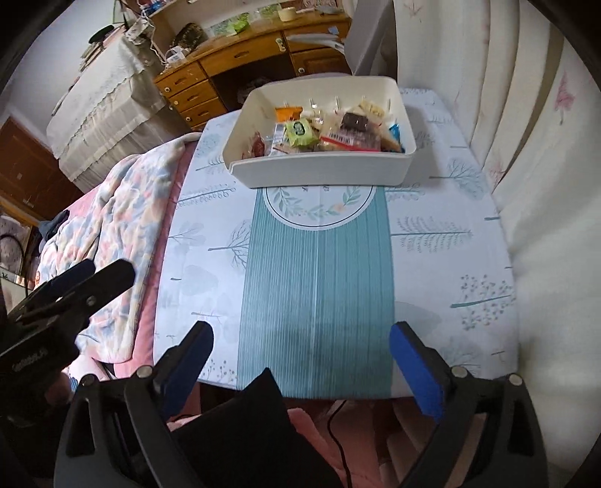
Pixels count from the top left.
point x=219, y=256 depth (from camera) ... 38.8 centimetres
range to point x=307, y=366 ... 29.8 centimetres
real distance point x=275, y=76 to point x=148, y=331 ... 175.8 centimetres
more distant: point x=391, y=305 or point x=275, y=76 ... point x=275, y=76
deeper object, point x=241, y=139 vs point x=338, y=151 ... point x=241, y=139
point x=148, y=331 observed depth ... 53.5 centimetres
